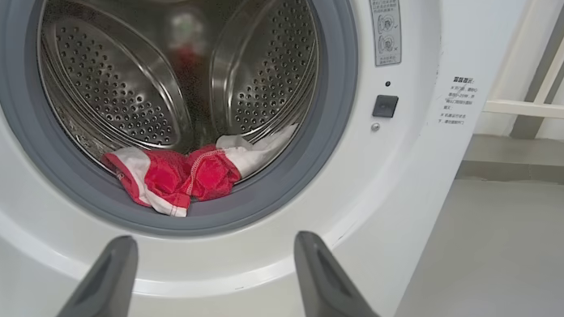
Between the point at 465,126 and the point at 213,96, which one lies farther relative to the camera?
the point at 213,96

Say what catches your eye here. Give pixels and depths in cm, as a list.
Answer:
- white washing machine [439, 15]: 37.4 cm

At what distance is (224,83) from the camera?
28.49 inches

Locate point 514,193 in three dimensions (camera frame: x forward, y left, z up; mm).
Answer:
(1404, -765, -121)

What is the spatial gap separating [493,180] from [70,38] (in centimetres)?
139.1

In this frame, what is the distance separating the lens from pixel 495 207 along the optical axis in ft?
4.242

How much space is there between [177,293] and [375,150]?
0.916 ft

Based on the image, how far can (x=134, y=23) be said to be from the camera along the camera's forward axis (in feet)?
2.168

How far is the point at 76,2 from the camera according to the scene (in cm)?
63.3

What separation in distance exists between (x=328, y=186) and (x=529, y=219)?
3.507 ft

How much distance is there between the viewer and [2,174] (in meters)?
0.362

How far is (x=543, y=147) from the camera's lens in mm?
1646

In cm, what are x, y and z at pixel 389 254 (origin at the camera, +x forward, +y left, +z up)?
(48.2, -12.7, -11.6)

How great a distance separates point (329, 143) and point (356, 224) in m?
0.103

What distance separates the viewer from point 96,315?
7.2 cm

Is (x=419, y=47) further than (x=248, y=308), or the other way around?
(x=248, y=308)

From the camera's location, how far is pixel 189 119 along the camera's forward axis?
74.1 cm
